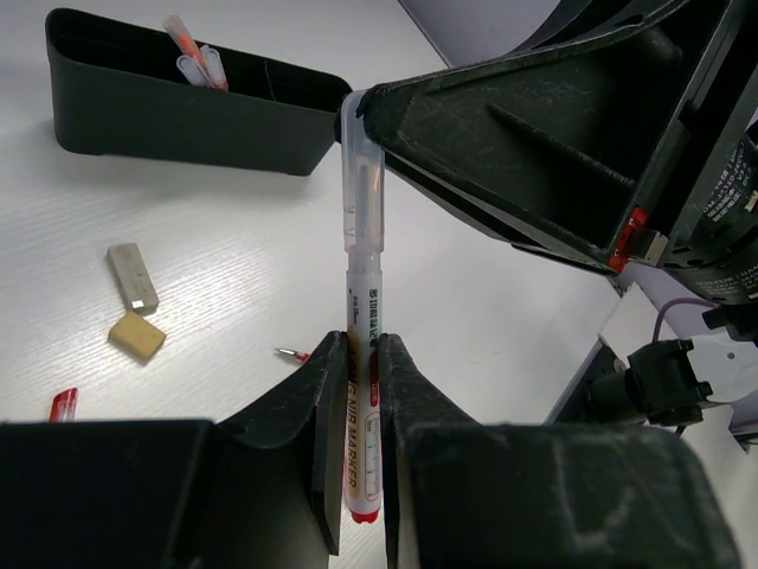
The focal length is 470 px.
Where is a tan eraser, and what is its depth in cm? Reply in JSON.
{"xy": [133, 332], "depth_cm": 32.9}
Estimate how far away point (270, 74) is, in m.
0.406
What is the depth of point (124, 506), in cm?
3.1
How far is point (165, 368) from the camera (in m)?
0.341
